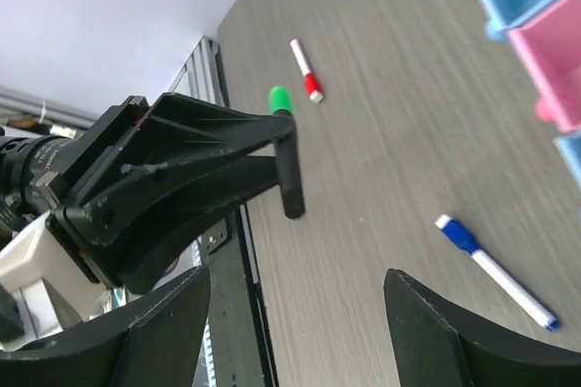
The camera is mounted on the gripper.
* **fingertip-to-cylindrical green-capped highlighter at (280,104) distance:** 5.4 inches
